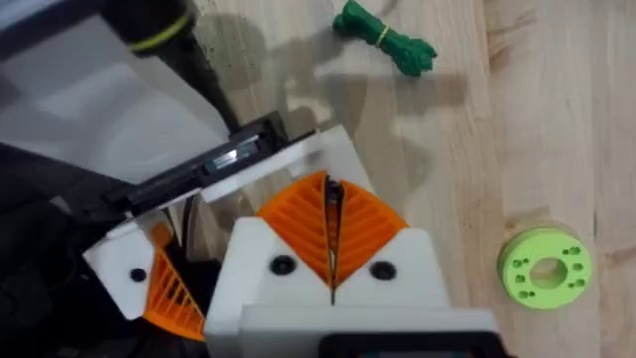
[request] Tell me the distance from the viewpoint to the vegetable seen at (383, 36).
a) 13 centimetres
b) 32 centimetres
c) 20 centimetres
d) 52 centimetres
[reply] b
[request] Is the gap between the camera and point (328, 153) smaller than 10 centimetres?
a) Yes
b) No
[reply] b
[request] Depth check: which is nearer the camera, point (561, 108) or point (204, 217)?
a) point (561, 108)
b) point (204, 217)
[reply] a
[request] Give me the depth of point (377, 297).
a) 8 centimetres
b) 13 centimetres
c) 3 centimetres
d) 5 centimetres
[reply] b
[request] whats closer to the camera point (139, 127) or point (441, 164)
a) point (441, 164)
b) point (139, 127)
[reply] b
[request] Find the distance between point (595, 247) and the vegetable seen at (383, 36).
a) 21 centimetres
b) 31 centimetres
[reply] b
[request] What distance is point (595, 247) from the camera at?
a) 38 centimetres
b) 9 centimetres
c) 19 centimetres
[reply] a
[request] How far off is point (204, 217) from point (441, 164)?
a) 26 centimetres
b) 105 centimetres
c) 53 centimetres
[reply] a
